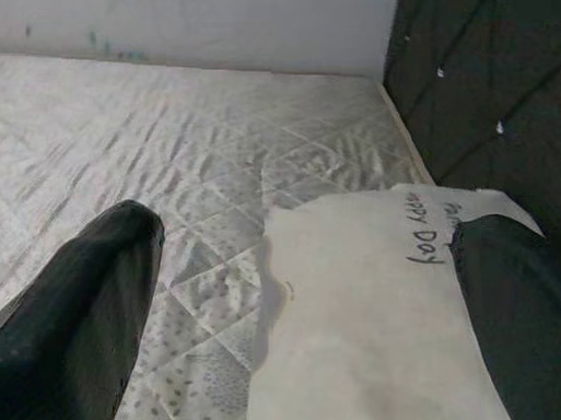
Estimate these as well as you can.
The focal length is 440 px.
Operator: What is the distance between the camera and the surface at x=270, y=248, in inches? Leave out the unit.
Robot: 22.4
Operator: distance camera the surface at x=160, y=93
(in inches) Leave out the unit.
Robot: 44.5
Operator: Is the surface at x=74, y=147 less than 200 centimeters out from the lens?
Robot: yep
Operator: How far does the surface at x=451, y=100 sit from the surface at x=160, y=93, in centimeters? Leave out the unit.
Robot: 70.0
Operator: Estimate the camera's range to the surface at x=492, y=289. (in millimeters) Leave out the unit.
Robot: 89
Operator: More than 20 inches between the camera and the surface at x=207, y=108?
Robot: yep
